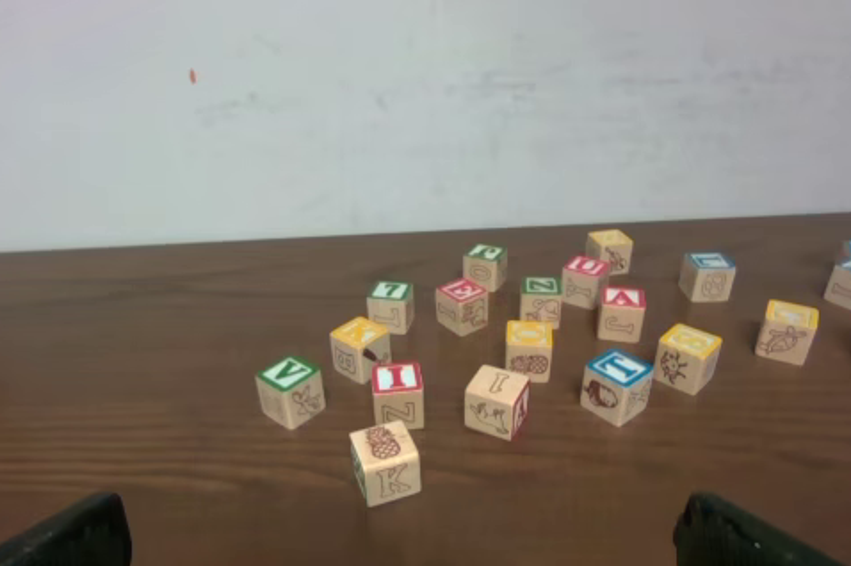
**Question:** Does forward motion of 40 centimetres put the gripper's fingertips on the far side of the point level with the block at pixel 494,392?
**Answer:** yes

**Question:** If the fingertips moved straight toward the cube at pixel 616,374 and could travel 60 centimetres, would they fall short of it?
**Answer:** no

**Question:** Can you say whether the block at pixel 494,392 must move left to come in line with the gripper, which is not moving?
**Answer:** yes

